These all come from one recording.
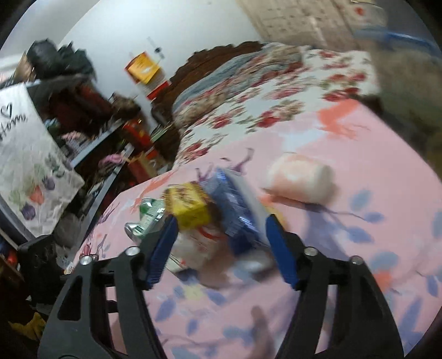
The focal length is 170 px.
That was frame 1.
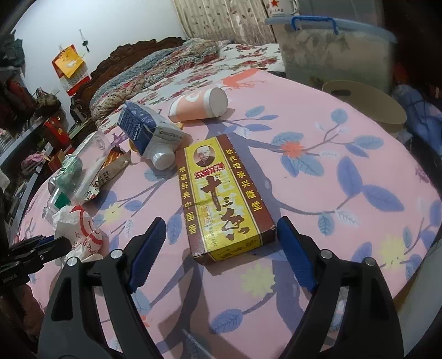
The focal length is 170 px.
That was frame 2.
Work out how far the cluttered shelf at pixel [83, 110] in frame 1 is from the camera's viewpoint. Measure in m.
1.26
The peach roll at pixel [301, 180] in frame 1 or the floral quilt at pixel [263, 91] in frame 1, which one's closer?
peach roll
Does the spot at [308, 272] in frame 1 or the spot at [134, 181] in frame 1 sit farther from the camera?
spot at [134, 181] in frame 1
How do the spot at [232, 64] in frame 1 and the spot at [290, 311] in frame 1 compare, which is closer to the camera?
spot at [290, 311] in frame 1
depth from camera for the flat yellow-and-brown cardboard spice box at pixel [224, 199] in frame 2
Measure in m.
0.13
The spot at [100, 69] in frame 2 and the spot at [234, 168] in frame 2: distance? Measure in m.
2.46
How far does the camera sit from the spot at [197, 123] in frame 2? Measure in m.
0.28
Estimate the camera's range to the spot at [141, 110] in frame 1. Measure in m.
2.11
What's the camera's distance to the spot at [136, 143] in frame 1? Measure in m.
1.96
